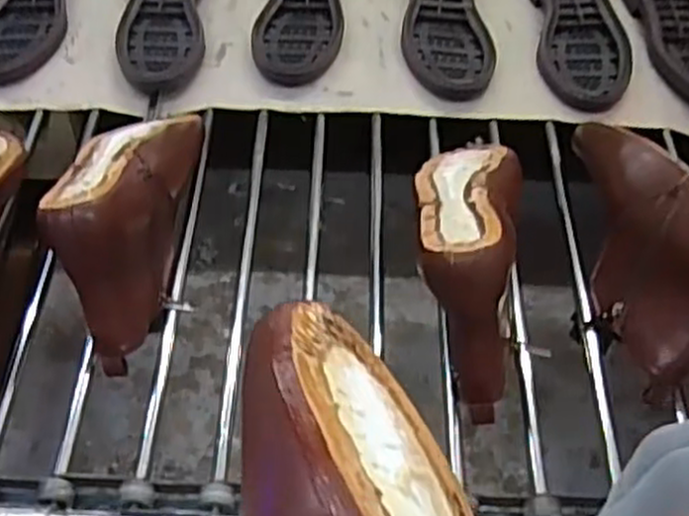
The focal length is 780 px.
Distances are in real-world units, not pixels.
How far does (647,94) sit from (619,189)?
0.741 ft

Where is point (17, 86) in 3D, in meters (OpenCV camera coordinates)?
(-0.356, -0.183, 0.837)

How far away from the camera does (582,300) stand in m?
0.681

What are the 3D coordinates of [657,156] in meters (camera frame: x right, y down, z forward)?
(0.257, -0.080, 0.688)

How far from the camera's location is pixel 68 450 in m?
0.560

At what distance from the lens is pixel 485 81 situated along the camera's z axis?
854mm

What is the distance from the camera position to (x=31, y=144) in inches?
31.12

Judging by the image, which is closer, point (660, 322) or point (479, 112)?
point (660, 322)

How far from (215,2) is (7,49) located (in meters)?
0.248

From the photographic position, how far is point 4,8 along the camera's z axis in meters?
0.908

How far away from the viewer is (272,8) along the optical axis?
918 millimetres

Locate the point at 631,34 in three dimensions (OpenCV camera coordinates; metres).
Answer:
(0.316, -0.246, 0.941)

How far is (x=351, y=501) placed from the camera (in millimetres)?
228

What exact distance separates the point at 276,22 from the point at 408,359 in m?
0.405

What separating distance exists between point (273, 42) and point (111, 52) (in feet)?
0.590

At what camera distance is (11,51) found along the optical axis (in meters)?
0.855

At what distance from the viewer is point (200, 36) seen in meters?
0.881

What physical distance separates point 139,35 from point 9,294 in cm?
35.8

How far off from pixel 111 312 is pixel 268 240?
37.4 centimetres
